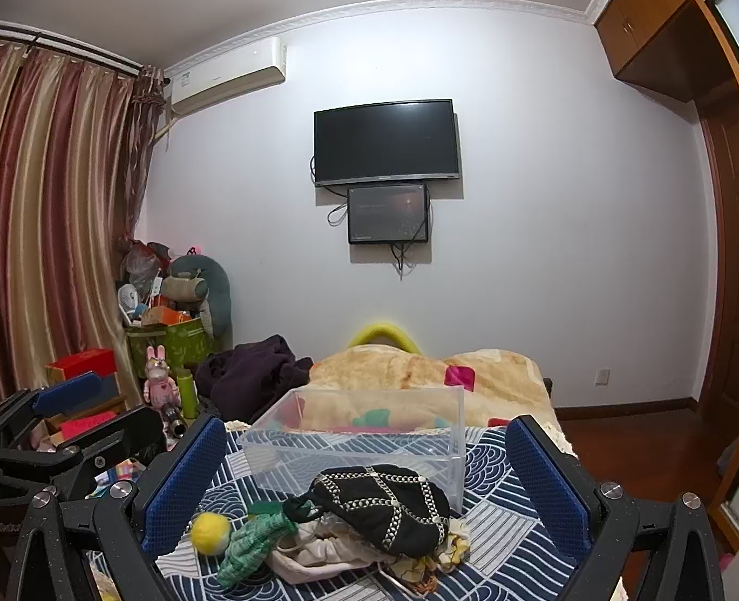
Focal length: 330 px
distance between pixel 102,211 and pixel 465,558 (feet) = 7.4
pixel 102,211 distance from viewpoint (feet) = 4.9
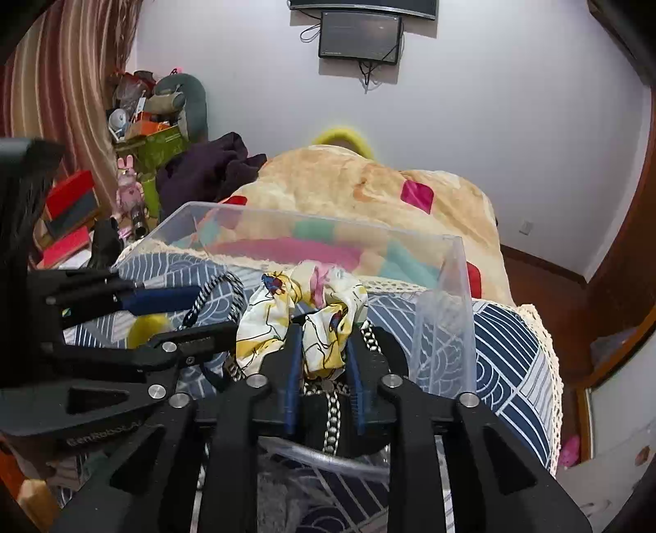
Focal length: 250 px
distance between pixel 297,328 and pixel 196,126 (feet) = 5.5
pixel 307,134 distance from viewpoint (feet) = 4.3
